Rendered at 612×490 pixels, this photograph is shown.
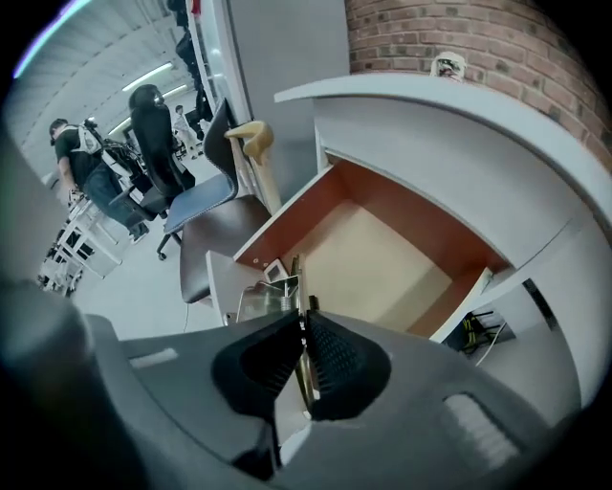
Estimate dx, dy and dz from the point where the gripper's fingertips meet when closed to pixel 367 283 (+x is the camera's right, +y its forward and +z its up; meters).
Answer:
(0.114, 0.122, -0.023)

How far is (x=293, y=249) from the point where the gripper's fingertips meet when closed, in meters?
0.224

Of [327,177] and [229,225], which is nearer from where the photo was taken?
[327,177]

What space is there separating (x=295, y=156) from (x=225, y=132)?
0.302 meters

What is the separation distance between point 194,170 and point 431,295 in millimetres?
3562

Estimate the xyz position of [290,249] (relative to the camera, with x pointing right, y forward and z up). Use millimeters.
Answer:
(-34, 330, -23)

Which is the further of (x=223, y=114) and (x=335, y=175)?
(x=223, y=114)

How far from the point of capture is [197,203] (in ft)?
1.881

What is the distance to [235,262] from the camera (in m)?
0.271

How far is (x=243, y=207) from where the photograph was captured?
0.515 m

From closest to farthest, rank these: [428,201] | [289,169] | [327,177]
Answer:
[428,201]
[327,177]
[289,169]

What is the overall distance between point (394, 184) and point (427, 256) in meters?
0.137

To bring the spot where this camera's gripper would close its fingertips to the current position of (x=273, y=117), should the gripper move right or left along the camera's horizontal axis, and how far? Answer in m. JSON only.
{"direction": "left", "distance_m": 0.111}

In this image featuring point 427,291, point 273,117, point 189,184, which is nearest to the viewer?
point 427,291

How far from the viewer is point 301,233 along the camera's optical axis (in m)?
0.315

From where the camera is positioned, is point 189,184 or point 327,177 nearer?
point 327,177

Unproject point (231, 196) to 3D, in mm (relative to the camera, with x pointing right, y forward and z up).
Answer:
(-312, 564, 182)

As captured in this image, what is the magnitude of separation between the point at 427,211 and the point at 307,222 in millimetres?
217

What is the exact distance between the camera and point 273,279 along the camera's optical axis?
308 millimetres

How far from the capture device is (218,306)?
0.165 metres

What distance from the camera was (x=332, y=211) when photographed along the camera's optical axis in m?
0.319

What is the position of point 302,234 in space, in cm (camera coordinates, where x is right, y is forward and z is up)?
(-0.5, 32.1, 1.0)

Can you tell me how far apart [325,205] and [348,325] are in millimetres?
255

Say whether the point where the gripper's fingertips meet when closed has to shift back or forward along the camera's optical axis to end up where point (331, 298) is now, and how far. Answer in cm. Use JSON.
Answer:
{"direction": "forward", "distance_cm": 14.1}

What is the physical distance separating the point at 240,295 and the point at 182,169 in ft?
3.630

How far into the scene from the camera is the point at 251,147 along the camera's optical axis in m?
0.185

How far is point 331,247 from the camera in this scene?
28.7 centimetres
